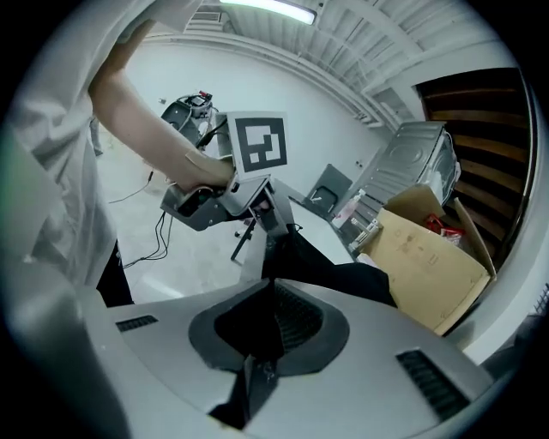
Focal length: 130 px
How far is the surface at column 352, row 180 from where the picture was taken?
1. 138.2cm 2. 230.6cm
2

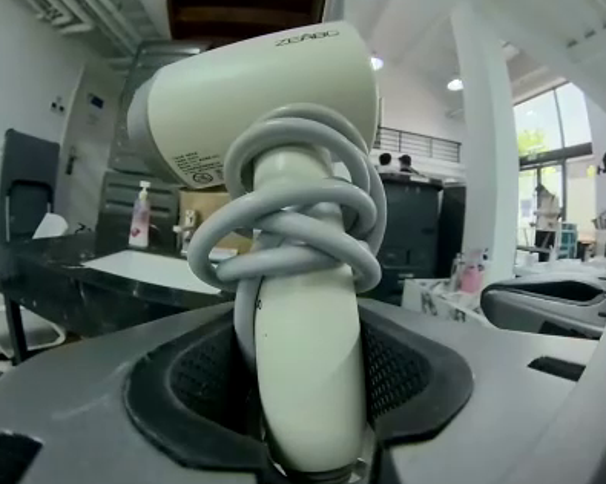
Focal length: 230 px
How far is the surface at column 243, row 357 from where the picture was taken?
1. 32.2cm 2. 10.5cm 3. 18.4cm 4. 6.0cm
2

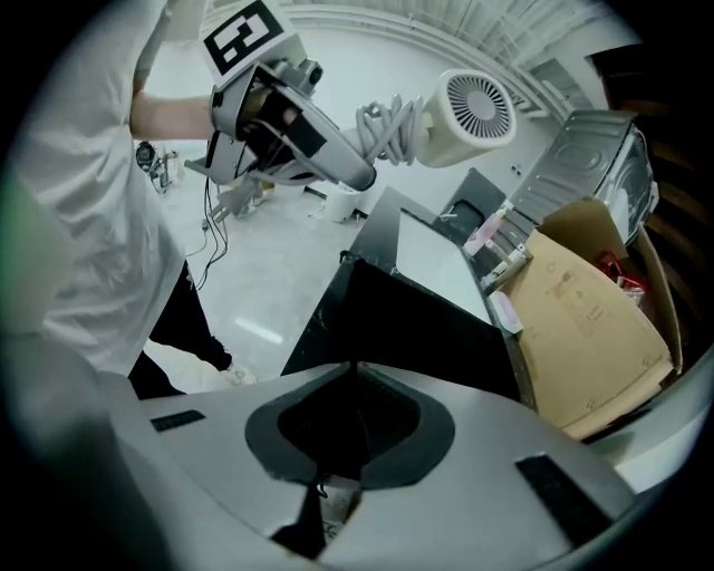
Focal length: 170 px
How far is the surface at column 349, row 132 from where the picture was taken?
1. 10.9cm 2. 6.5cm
1

